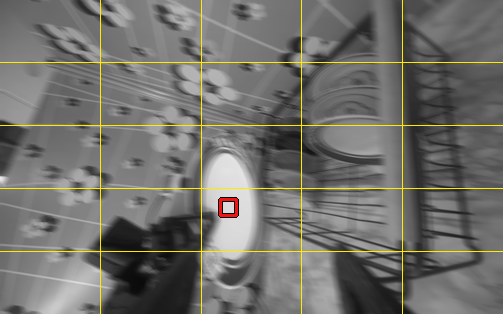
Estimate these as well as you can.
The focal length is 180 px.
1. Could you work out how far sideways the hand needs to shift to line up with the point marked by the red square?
left: 49 millimeters
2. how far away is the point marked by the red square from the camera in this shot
249 millimeters
